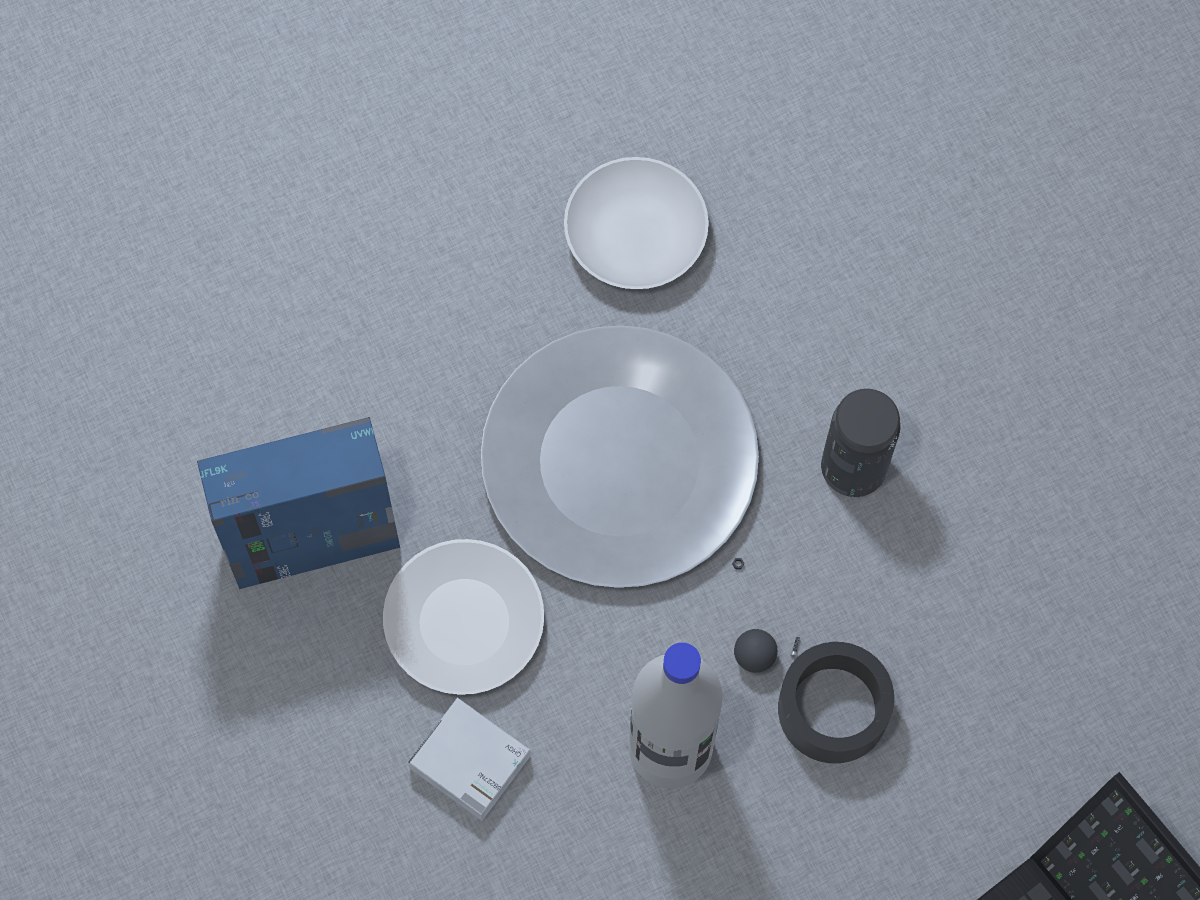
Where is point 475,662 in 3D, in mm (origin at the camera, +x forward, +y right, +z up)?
(2480, -114, -194)

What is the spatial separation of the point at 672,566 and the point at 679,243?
0.329 meters

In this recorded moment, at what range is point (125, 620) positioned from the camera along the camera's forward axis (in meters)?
2.495

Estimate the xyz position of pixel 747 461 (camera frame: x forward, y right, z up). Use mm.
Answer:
(2531, 138, -11)

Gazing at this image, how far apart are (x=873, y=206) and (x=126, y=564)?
0.794m

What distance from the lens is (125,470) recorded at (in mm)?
2544

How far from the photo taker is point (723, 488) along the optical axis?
99.55 inches

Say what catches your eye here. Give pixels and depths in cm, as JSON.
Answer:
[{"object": "plate", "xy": [463, 616], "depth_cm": 249.5}]

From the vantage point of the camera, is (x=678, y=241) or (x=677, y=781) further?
(x=678, y=241)

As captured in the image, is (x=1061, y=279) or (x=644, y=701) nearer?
(x=644, y=701)

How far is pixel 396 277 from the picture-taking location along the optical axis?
2.612m

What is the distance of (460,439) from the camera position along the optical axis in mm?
2557

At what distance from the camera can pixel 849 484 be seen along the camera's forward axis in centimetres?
250.3

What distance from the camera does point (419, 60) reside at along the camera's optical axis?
2690 mm

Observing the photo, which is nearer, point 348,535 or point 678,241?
point 348,535

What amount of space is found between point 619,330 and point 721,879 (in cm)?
52.7

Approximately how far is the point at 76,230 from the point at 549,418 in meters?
0.498

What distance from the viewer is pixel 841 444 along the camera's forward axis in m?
2.433
